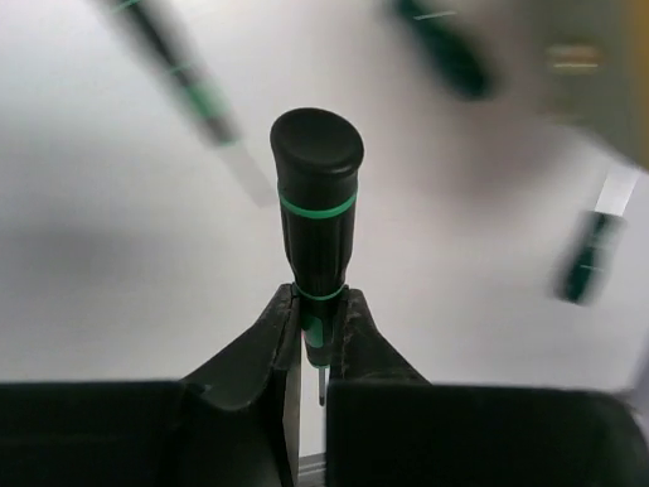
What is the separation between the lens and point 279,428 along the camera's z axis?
0.072 meters

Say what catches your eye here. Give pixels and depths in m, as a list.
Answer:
- dark green-handled screwdriver (315, 218): 0.107 m

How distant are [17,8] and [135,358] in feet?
0.638

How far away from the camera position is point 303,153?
0.099 meters

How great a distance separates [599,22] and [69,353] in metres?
0.370

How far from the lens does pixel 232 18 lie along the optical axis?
0.260 meters

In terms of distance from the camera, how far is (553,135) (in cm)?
41.7

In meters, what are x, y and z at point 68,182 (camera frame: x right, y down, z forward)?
(-0.129, -0.031, 0.252)

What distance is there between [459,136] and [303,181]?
0.964 ft

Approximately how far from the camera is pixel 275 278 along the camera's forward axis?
333 millimetres

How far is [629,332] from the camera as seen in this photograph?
63.4 cm

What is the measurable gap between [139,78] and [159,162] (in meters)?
0.044

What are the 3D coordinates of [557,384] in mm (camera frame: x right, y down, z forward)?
(282, 170, 585)

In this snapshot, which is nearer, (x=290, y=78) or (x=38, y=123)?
(x=38, y=123)

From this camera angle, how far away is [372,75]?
1.024 ft

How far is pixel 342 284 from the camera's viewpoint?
0.137 metres

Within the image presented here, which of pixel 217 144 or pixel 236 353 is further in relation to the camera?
pixel 217 144

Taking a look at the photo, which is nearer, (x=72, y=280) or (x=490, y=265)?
(x=72, y=280)
